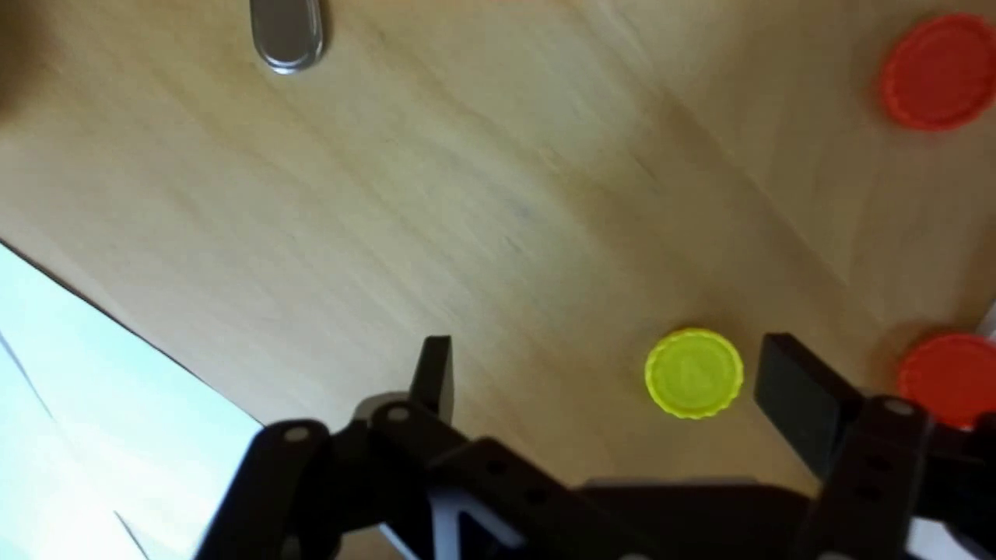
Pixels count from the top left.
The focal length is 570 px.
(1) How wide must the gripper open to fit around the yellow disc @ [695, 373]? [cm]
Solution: Just about 3 centimeters.
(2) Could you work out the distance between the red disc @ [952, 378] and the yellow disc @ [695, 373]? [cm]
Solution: Estimated: 8 centimeters.
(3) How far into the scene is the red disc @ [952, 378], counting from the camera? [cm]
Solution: 18 centimeters from the camera.
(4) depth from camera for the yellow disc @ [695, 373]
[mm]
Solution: 194 millimeters.
